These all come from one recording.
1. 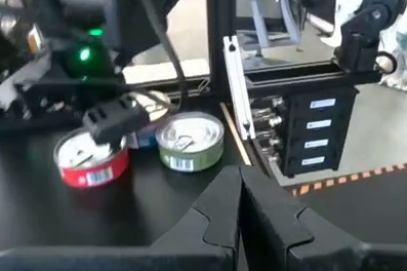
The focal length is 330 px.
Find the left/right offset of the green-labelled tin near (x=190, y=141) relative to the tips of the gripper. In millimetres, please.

38 mm to the left

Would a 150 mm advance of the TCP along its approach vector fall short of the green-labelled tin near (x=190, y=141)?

Yes

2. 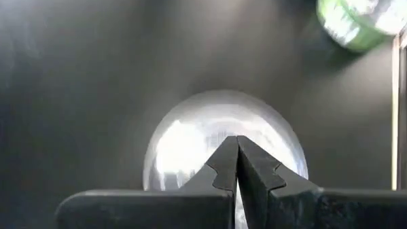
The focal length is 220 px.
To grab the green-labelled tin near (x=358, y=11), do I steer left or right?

Right

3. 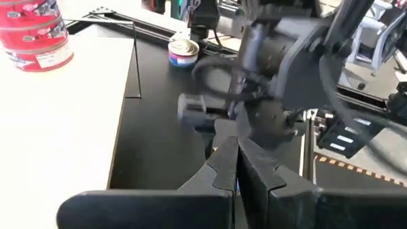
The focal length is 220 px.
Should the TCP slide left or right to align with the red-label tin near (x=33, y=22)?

Left

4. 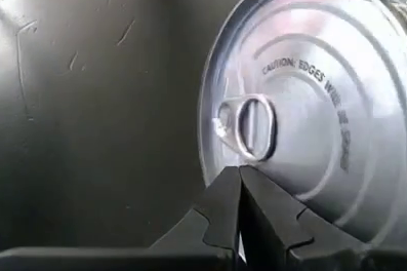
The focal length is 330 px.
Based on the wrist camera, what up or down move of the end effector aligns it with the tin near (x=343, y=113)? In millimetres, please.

28 mm up

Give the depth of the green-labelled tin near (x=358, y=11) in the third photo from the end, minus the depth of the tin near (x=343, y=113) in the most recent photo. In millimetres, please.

115 mm

